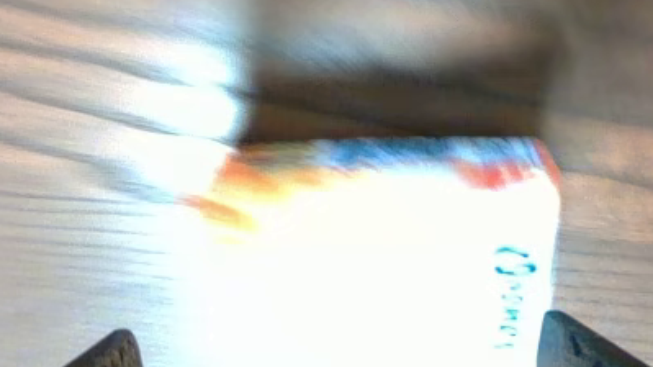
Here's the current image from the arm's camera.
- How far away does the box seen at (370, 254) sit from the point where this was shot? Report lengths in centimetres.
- 10.3 centimetres from the camera.
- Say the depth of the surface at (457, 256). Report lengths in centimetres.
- Around 10.3 centimetres.
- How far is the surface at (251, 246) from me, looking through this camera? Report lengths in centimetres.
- The camera is 10.1 centimetres from the surface at (251, 246).
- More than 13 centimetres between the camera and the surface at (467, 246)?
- no
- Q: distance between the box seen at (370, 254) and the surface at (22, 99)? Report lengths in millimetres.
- My estimate is 97 millimetres.
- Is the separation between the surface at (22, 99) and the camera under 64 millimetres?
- no
